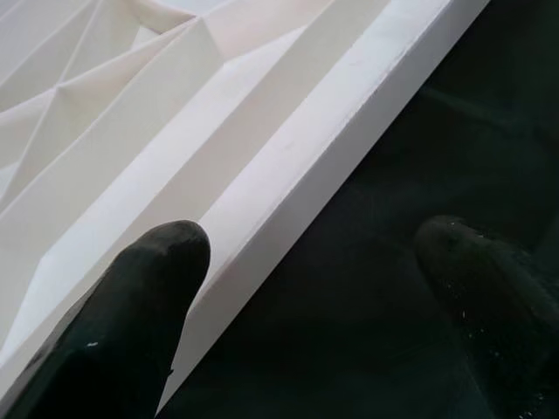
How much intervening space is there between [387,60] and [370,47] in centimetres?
1.4

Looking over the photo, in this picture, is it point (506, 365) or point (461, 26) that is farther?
point (461, 26)

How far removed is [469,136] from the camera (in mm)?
157

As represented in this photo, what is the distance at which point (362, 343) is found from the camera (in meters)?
0.132

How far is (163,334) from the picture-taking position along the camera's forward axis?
0.069m

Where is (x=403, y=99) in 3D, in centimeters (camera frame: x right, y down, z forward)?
(5.2, -4.6, 15.2)

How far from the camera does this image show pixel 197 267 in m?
0.091

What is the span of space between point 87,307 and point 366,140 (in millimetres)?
116

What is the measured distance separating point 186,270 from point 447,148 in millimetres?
127

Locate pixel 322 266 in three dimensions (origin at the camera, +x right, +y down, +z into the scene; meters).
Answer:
(0.017, 0.024, 0.147)

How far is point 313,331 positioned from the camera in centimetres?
13.8

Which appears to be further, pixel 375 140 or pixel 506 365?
pixel 375 140

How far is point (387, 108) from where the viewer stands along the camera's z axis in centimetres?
14.6

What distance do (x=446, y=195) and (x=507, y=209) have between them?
2.3cm

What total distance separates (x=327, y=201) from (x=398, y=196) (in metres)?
0.032

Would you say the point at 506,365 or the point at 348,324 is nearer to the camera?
the point at 506,365

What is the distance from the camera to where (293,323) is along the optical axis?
5.54 inches

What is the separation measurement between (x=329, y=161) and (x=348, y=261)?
4.2 centimetres

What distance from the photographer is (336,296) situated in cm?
14.2

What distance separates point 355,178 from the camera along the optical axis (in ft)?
0.518

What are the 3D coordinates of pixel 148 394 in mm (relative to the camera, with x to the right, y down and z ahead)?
(-25, 35, 67)
